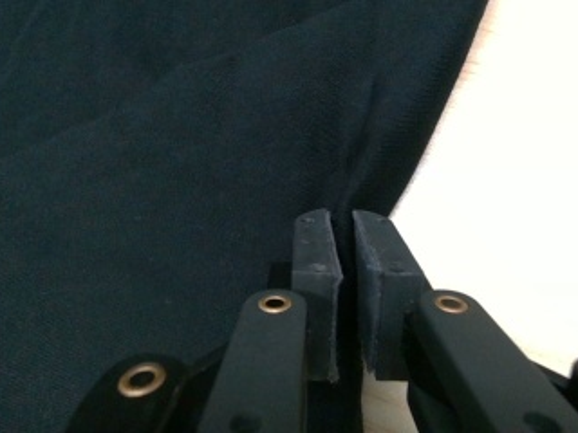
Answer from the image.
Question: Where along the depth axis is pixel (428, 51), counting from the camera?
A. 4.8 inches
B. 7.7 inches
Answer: A

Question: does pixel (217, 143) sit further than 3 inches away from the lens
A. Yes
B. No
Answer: A

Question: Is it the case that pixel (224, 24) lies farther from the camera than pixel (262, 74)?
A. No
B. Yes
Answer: B

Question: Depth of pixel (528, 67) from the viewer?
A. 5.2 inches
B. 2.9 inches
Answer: A

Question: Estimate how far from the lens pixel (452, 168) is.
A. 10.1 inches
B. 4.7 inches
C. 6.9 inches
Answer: B

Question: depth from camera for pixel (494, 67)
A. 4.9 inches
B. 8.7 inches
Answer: A

